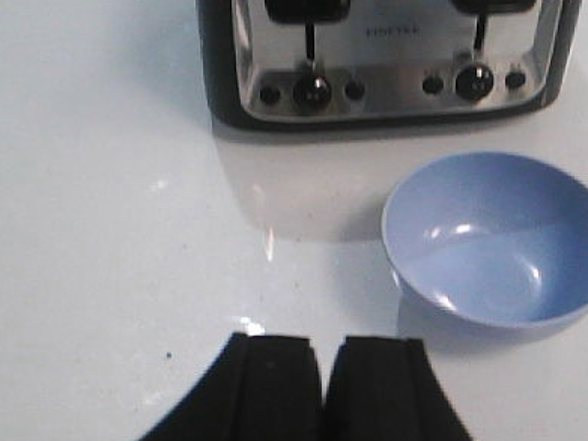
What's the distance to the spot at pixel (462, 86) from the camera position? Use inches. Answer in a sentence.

The camera is separated from the spot at pixel (462, 86) by 20.2 inches.

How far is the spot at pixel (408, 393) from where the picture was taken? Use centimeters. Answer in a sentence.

Relative to the camera, the spot at pixel (408, 393) sits at a depth of 9.9 centimeters.

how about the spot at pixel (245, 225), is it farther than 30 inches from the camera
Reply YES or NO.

NO

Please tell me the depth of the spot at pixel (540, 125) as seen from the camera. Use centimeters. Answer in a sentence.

The spot at pixel (540, 125) is at a depth of 55.1 centimeters.

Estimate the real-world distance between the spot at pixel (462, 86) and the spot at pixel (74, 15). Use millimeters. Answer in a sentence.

The vector from the spot at pixel (462, 86) to the spot at pixel (74, 15) has a length of 361 millimeters.

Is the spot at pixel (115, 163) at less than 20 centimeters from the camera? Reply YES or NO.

NO

